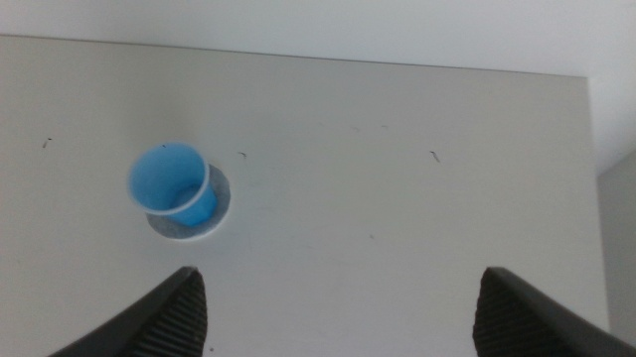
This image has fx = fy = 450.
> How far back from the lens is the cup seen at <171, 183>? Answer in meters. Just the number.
0.449
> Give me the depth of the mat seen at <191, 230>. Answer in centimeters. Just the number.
45.9
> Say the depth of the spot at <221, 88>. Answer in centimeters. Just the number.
53.2
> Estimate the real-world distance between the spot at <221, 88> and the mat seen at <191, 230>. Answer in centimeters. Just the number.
17.7
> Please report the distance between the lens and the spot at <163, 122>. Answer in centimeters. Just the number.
51.7
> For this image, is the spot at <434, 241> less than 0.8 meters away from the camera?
Yes
